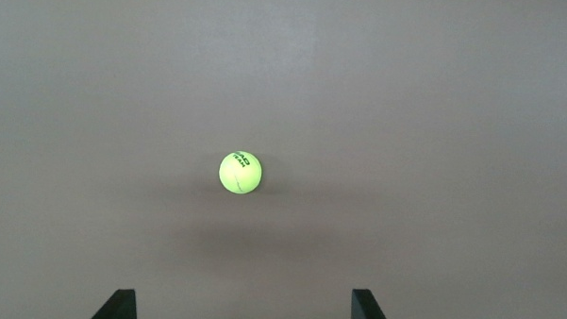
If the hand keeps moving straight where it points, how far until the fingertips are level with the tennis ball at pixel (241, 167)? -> about 15.3 inches
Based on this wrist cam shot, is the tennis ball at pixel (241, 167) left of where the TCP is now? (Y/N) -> Y
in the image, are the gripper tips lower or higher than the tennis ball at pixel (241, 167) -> lower
